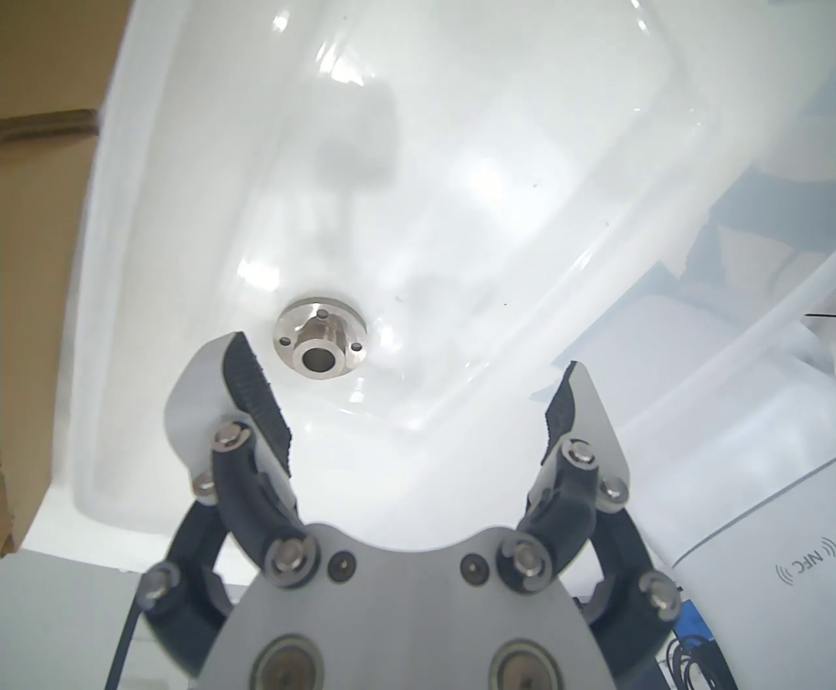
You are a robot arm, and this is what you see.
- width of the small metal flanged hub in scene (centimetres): 5.5
